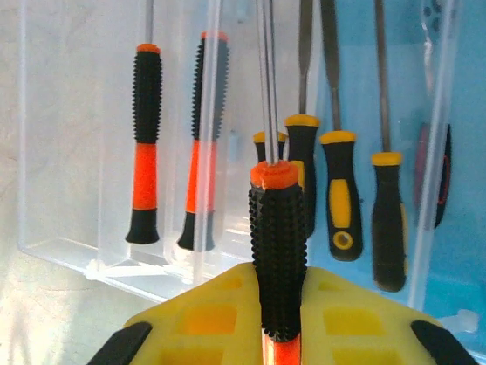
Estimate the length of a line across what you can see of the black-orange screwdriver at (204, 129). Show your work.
Actual span ~ 7.5 cm
Opposite edges: (198, 212), (212, 33)
Apparent span = sqrt((212 - 198)**2 + (212 - 33)**2) = 180 px
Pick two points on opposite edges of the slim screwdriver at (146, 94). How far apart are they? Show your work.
Actual span ~ 1.2 cm
Opposite edges: (133, 94), (160, 95)
Apparent span = sqrt((160 - 133)**2 + (95 - 94)**2) = 27 px
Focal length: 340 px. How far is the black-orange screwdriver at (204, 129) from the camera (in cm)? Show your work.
Depth = focal length * actual span / apparent span = 340 * 7.5 / 180 = 14.2 cm
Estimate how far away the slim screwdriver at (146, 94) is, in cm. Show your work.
Depth = focal length * actual span / apparent span = 340 * 1.2 / 27 = 15.1 cm
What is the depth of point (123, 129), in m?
0.326
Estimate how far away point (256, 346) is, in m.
0.063
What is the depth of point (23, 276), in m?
0.405
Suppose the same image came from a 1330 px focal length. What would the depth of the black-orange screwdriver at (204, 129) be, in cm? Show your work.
Depth = focal length * actual span / apparent span = 1330 * 7.5 / 180 = 55.4 cm
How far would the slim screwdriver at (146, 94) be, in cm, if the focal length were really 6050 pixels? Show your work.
Depth = focal length * actual span / apparent span = 6050 * 1.2 / 27 = 268.9 cm
